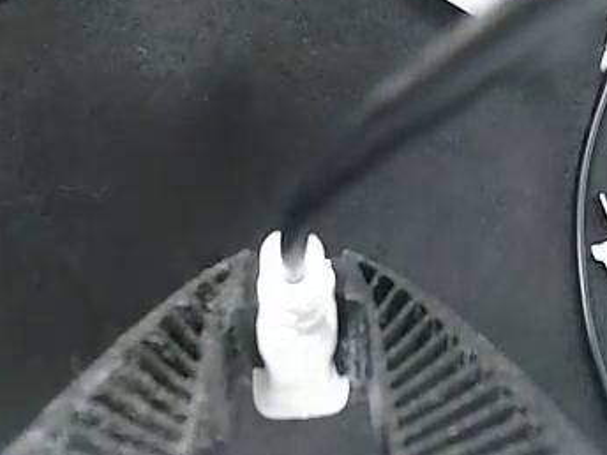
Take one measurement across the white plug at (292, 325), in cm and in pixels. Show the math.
Real size ≈ 1.3 cm
Endpoints: (256, 325), (337, 325)
Size in pixels = 337 − 256 = 81 px
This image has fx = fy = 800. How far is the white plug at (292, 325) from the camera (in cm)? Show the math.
Depth = focal length × real size / size in pixels = 800 × 1.3 / 81 = 12.8 cm
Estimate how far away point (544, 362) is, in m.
0.236
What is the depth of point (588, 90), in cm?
26.3
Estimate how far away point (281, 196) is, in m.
0.232
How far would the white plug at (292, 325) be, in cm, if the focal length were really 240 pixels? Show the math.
Depth = focal length × real size / size in pixels = 240 × 1.3 / 81 = 3.9 cm
